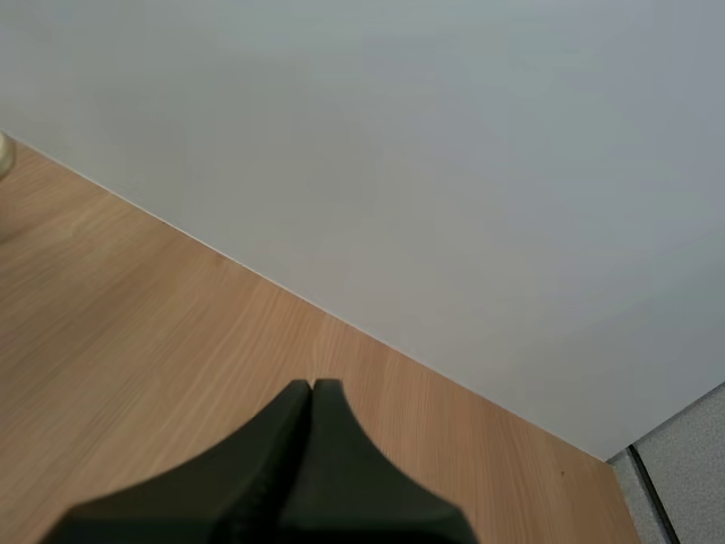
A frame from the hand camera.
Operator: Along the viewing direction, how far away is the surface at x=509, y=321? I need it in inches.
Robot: 18.5 in or so.
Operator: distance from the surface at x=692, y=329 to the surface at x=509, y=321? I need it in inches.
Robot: About 7.1 in.
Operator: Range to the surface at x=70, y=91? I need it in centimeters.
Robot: I'd estimate 41.4 cm.
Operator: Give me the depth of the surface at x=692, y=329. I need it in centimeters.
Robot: 44.2 cm or so.
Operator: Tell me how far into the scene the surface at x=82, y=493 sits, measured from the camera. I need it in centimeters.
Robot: The surface at x=82, y=493 sits about 25.6 cm away.
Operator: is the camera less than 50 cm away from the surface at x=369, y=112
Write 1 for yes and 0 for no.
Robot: 1
